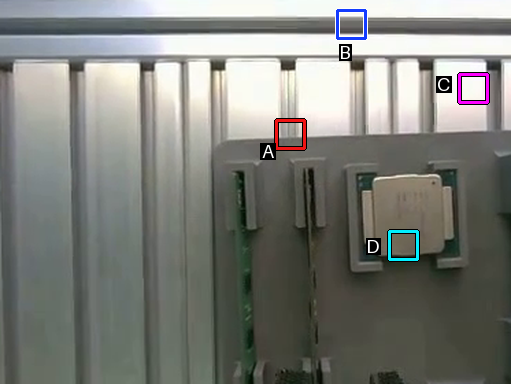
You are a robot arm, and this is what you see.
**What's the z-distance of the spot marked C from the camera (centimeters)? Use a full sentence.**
The spot marked C appears at a camera distance of 30.3 centimetres.

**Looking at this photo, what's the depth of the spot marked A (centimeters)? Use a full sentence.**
The depth of the spot marked A is 31.3 centimetres.

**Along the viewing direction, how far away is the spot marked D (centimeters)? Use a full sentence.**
The spot marked D has a depth from the camera of 28.2 centimetres.

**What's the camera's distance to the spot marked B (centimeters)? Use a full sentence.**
Measured from the camera, the spot marked B is 31.2 centimetres away.

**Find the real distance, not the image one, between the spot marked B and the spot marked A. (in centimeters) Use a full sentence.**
The actual distance between the spot marked B and the spot marked A is close to 7.3 centimetres.

